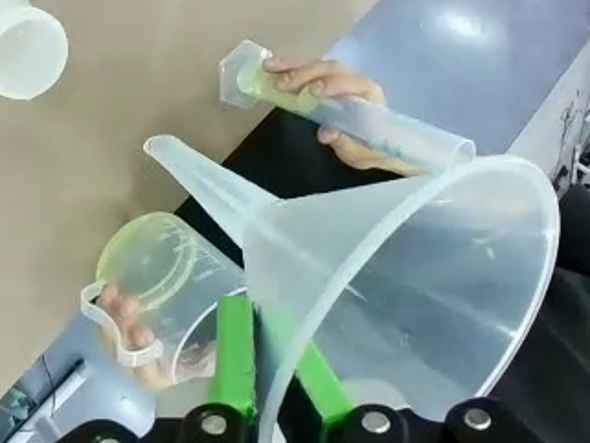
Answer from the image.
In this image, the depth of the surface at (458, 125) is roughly 319.6 cm.
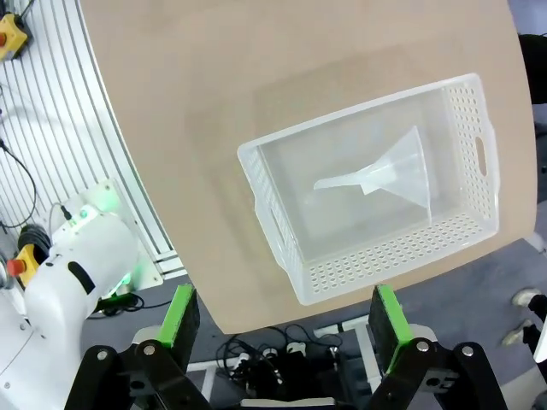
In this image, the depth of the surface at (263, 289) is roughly 45.7 cm.
